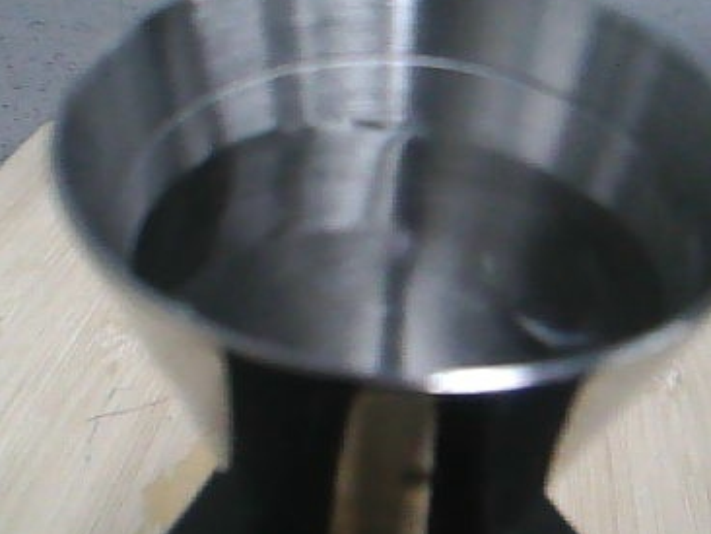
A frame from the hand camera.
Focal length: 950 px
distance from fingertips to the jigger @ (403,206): 1.7 inches
